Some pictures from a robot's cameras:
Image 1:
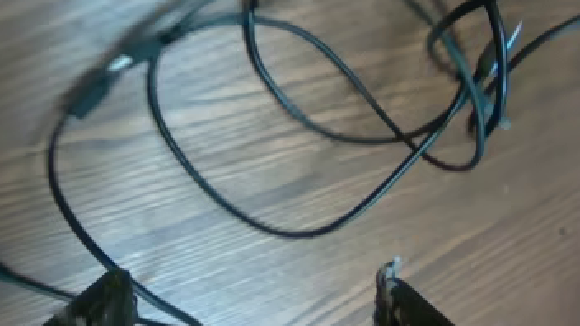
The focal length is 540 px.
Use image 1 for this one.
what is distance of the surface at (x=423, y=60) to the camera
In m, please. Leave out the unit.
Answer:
0.375
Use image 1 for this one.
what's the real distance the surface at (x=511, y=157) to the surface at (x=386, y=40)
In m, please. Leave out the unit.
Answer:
0.150
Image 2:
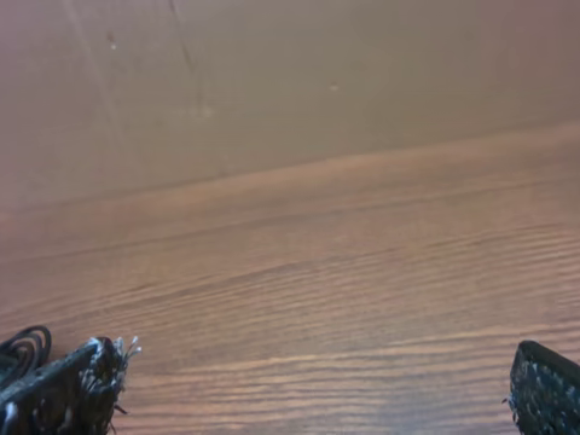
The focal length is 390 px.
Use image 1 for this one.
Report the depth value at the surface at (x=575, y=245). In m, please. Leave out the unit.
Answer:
0.482
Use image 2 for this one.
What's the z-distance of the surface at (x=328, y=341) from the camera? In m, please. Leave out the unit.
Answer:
0.317
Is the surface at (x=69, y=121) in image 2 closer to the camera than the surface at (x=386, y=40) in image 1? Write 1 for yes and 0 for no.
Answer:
0
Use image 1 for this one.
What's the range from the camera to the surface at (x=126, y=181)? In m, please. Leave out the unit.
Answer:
0.316
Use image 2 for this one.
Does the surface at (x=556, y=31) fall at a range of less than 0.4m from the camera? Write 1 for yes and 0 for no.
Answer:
0
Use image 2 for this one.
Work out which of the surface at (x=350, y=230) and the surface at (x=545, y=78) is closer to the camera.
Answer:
surface at (x=350, y=230)
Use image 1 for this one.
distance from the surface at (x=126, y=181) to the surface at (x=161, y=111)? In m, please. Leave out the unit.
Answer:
0.047
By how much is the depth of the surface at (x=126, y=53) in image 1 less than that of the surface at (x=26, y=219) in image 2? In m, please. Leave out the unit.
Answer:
0.383
